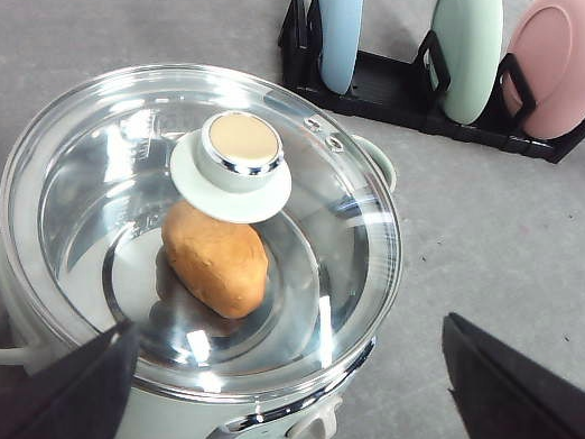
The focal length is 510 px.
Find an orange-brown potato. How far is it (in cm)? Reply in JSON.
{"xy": [215, 259], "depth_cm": 33.6}
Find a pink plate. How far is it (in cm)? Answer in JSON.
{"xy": [565, 49], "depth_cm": 59.6}
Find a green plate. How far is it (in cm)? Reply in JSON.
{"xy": [469, 34], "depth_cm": 56.5}
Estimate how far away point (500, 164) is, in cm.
67.7
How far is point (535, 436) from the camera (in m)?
0.086
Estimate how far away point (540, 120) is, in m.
0.649
